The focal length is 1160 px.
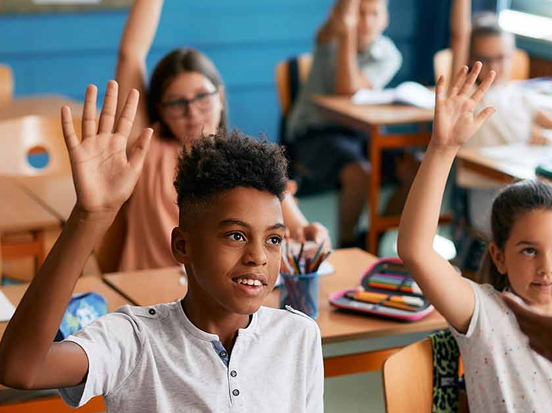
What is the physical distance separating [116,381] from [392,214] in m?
3.73

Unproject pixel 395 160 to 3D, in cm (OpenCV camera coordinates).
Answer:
(63, -24, 610)

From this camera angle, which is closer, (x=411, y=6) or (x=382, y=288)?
(x=382, y=288)

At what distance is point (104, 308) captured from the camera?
2.52 m

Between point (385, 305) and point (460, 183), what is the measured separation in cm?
174

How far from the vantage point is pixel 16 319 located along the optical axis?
4.90 feet

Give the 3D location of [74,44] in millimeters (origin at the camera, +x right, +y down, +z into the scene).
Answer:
(-1073, -861, 6234)

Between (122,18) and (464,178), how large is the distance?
2.74 metres

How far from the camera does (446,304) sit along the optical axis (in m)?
2.05

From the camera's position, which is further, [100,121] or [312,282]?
[312,282]

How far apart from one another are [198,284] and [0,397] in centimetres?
93

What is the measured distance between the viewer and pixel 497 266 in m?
2.25

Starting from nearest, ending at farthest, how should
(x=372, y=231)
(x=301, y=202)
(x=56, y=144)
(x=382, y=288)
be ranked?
(x=382, y=288)
(x=56, y=144)
(x=372, y=231)
(x=301, y=202)

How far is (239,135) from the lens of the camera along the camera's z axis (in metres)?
1.94

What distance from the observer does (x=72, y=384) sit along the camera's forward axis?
1628 millimetres

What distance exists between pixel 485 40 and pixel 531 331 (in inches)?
146

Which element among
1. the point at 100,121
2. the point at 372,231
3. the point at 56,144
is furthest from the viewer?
the point at 372,231

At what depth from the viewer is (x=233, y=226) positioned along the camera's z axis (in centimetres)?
181

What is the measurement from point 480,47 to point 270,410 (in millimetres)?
3104

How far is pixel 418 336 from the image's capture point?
416cm

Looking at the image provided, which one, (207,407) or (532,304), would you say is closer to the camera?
(207,407)

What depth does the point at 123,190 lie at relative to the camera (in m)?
1.41

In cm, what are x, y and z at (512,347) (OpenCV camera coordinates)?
(44, 26, 212)
